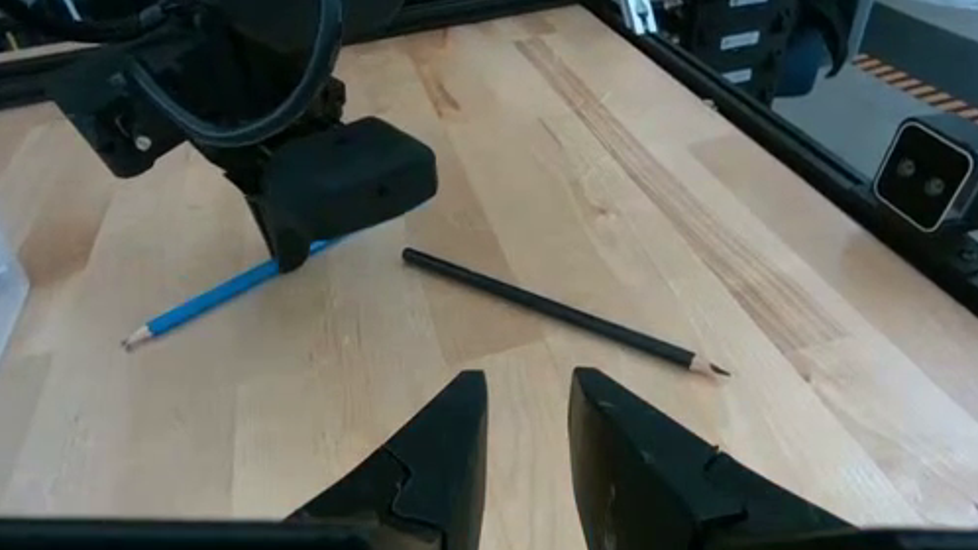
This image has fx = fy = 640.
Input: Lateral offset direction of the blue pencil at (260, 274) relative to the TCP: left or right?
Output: left
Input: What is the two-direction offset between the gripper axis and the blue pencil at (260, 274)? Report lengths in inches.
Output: left by 5.0 and down by 2.1
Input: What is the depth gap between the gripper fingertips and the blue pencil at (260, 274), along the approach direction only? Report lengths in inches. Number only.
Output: 9.0
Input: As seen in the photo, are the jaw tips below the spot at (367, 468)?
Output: no
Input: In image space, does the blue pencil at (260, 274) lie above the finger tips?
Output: yes
